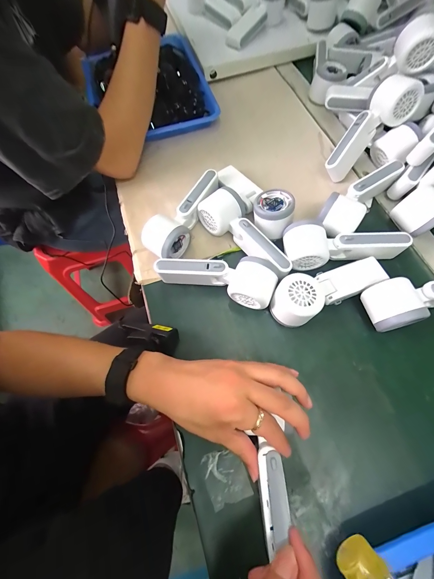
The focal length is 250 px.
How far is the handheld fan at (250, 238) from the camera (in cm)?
36.4
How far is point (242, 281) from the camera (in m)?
0.322
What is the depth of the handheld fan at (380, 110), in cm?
39.0
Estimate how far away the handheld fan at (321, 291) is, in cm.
32.3
